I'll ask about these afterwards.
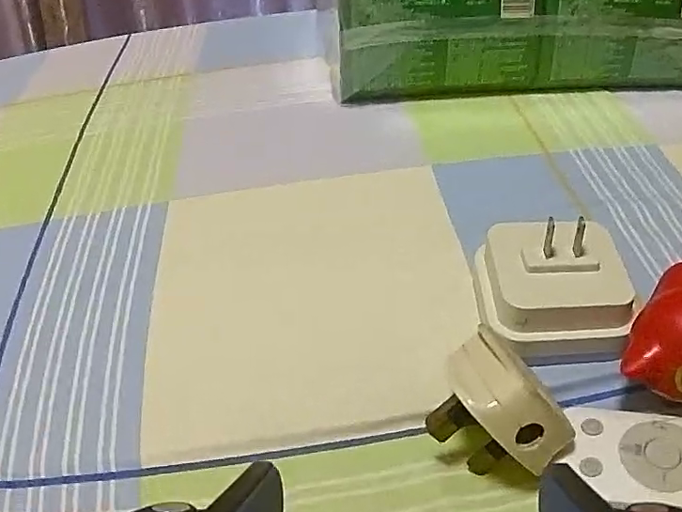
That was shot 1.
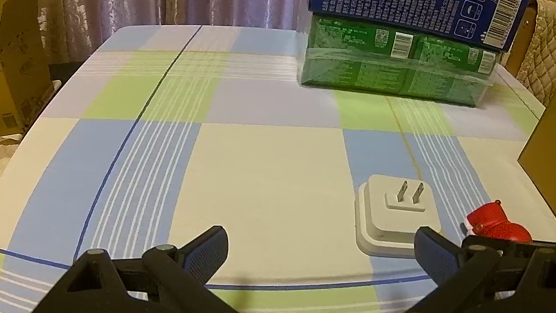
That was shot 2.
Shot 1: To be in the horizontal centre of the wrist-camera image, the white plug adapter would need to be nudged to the left.
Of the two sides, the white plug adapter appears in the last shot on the right.
